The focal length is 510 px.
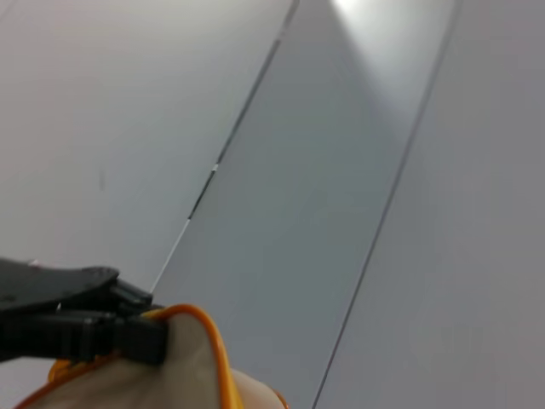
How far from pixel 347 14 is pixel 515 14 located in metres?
0.337

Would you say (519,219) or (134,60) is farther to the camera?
(134,60)

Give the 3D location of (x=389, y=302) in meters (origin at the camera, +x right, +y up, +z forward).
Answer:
(0.126, -0.109, 0.587)

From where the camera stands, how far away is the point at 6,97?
0.732 m

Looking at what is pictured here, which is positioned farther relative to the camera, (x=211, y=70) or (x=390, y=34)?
(x=211, y=70)

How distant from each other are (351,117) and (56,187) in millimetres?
464

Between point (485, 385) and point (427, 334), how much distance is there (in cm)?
7.9

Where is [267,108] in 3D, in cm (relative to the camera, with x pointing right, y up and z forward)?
(-2.0, 18.4, 97.8)

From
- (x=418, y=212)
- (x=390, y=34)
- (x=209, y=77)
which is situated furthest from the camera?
(x=209, y=77)

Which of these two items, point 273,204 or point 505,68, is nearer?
point 505,68

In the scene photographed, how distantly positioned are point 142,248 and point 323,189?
34.5 cm

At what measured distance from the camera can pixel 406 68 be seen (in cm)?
77.9

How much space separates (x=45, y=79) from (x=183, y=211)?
31.6cm

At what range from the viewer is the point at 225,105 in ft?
3.269

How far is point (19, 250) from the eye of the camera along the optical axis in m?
0.760

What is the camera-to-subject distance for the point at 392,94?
770 millimetres

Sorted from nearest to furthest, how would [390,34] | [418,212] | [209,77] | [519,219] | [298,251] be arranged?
[519,219] → [418,212] → [298,251] → [390,34] → [209,77]

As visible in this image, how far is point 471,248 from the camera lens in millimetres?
555

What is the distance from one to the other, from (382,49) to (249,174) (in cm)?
30.4

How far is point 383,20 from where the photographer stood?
0.873m

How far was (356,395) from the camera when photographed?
1.798 ft

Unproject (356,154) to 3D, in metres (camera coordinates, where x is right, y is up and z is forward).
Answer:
(0.115, 0.075, 0.756)

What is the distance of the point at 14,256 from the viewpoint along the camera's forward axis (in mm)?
757
